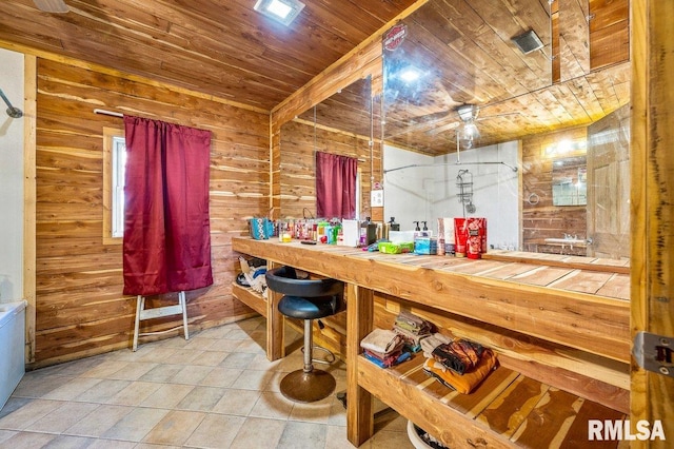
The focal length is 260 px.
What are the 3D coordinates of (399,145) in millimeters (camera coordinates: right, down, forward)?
(517, -647, 2164)

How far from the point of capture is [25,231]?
6.47 ft

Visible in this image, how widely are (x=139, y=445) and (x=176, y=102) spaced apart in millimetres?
2685

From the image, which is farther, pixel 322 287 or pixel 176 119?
pixel 176 119

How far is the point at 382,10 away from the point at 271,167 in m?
1.98

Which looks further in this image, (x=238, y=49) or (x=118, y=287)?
(x=118, y=287)

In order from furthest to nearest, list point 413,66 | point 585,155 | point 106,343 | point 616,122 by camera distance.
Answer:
point 106,343
point 413,66
point 585,155
point 616,122

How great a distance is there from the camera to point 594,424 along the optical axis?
85 centimetres

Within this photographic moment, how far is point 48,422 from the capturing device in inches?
58.8

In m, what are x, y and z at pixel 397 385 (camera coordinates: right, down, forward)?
(0.25, 0.67, 1.10)

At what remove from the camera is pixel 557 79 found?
142cm

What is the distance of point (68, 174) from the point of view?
2.13 metres

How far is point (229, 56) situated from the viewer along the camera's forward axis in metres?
2.08

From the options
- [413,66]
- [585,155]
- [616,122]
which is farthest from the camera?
[413,66]

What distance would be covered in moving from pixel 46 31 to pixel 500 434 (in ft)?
10.9

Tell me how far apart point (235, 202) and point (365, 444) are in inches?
96.7

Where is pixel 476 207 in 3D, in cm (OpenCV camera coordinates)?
(106, -13, 198)

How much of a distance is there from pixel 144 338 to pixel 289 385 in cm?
160

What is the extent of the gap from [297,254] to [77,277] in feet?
6.50

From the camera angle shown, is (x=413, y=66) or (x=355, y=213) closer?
(x=413, y=66)

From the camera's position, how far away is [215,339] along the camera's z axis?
2535 mm

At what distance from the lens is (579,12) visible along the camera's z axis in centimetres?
121

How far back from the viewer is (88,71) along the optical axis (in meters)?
2.19
